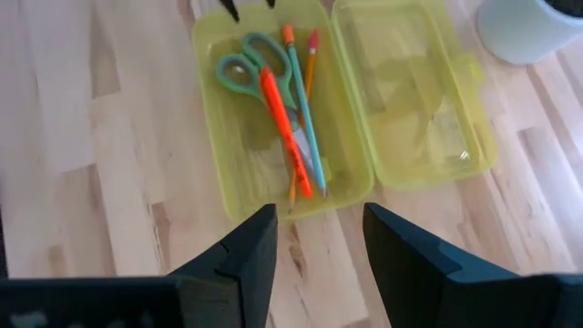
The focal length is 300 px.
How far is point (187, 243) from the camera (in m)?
0.286
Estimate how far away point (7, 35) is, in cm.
31.3
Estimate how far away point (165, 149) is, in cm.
30.0
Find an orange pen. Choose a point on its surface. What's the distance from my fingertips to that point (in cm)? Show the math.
Where the fingertips would meet: at (325, 215), depth ≈ 10.9 cm
Orange pen: at (270, 89), depth ≈ 29.6 cm
Ahead = object depth − fingertip depth = 29.6 − 10.9 = 18.7 cm
Right of the fingertips ≈ -3.7 cm
Down from the fingertips ≈ -9.4 cm
Distance = √(ahead² + right² + down²) = √(18.7² + (-3.7)² + (-9.4)²) = 21.3 cm
